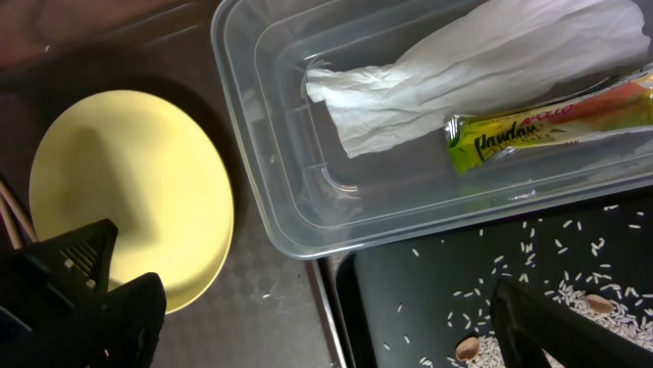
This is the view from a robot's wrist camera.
- I need the approach-axis distance from the fingertips to the black tray at [386, 277]. [cm] Number only.
= 13.6
- gripper has to go right for the black tray at [386, 277]? Answer yes or no.
= Yes.
